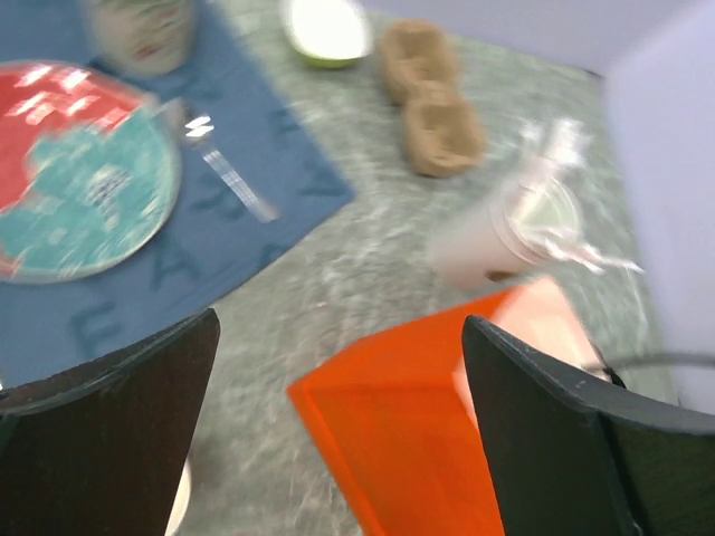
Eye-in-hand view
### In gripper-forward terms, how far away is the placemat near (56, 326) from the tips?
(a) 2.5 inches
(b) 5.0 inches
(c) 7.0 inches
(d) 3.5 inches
b

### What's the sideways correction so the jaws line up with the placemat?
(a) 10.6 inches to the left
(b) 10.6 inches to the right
a

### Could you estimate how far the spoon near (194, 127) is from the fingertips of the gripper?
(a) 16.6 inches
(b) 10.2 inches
a

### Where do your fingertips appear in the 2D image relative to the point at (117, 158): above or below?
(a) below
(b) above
a

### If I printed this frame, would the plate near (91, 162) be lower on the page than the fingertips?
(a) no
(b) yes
a

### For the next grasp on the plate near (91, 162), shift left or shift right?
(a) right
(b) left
b

